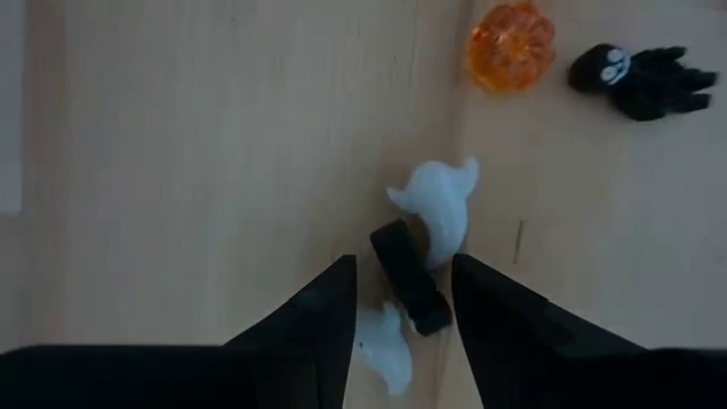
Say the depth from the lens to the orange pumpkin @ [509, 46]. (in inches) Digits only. 4.0
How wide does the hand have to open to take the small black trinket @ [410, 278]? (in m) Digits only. 0.011
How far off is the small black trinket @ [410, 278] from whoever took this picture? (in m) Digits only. 0.104
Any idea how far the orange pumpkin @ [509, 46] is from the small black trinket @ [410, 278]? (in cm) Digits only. 6.9
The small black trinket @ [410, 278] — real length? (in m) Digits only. 0.034
